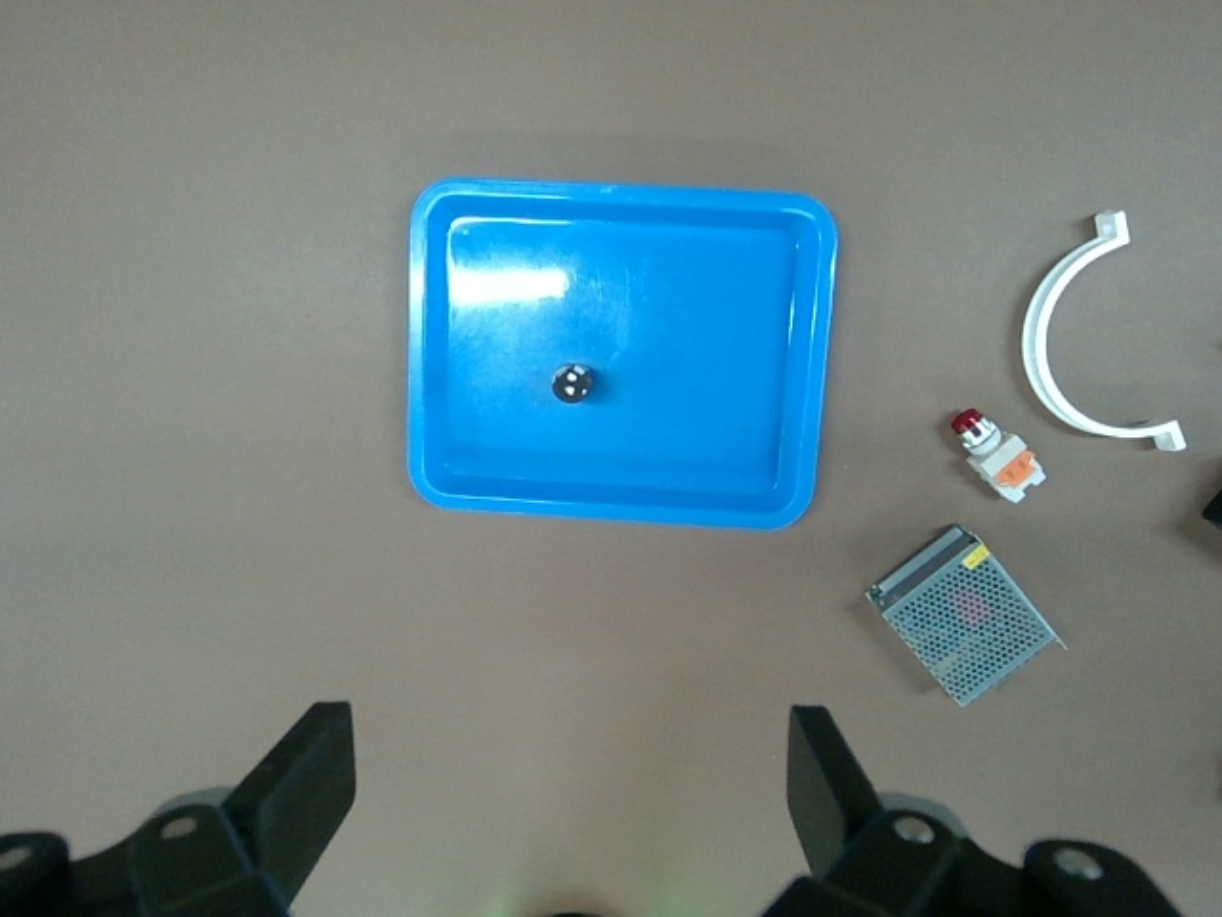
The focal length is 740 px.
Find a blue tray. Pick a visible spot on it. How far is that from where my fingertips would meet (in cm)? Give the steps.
Where the fingertips would meet: pixel (570, 746), depth ≈ 16.4 cm
Blue tray: pixel (617, 342), depth ≈ 61.6 cm
Forward = object depth - fingertip depth = 61.6 - 16.4 = 45.2 cm
Right of the fingertips ≈ 1.1 cm
Down from the fingertips ≈ -16.5 cm
Total distance = sqrt(forward^2 + right^2 + down^2) = sqrt(45.2^2 + 1.1^2 + (-16.5)^2) = 48.1 cm
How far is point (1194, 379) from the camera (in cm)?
60.2
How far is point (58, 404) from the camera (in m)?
0.64
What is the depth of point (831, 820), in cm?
12.0
